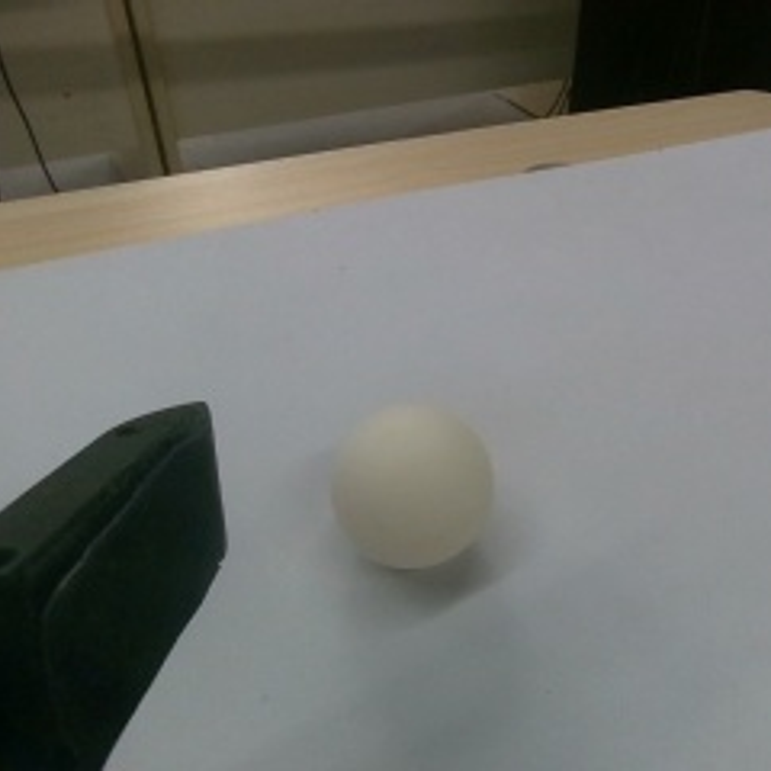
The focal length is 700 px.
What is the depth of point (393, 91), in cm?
149.0
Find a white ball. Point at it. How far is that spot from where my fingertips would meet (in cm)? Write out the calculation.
Where the fingertips would meet: at (531, 432), depth ≈ 11.4 cm
White ball: at (412, 467), depth ≈ 15.8 cm
Forward = object depth - fingertip depth = 15.8 - 11.4 = 4.4 cm
Right of the fingertips ≈ -2.3 cm
Down from the fingertips ≈ 1.1 cm
Distance = √(forward² + right² + down²) = √(4.4² + (-2.3)² + 1.1²) = 5.1 cm
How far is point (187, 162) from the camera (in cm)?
135.9
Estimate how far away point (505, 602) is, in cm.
17.2
